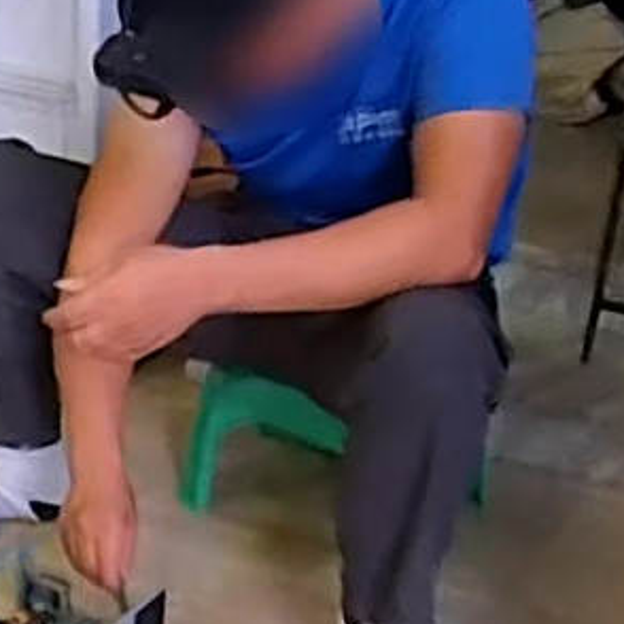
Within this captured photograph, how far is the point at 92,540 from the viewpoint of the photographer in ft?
4.122

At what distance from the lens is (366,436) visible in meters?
1.102

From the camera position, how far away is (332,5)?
3.604ft

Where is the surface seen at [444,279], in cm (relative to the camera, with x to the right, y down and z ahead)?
(12.2, -3.0, 109.7)

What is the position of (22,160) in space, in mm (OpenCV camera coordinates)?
(-304, -162, 1330)

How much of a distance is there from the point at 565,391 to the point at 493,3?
0.808 meters

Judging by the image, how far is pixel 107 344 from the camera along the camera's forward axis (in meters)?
1.034

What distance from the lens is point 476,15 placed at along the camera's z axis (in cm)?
109.2

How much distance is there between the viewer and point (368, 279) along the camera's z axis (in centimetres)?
109.1

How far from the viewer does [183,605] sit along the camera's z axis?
1394mm

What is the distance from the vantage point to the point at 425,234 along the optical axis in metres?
1.092

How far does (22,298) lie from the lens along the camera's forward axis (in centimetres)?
135.0

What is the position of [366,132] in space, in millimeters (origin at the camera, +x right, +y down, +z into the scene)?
(55, -180, 1205)
